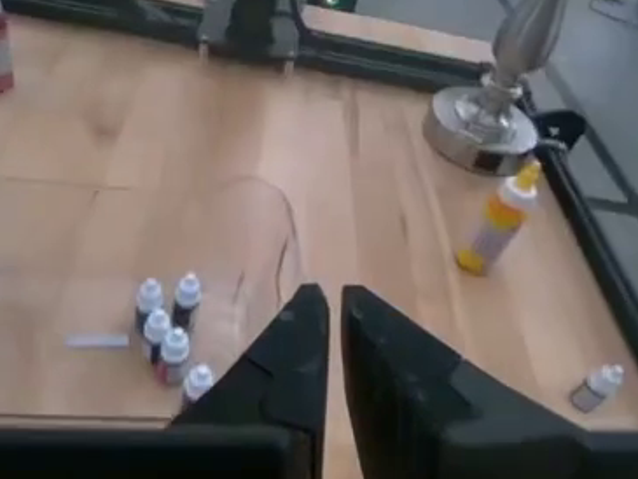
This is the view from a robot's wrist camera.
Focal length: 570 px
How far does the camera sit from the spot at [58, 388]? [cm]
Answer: 34.9 cm
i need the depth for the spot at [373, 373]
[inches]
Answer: 3.2 in
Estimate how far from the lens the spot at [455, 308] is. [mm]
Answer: 494 mm
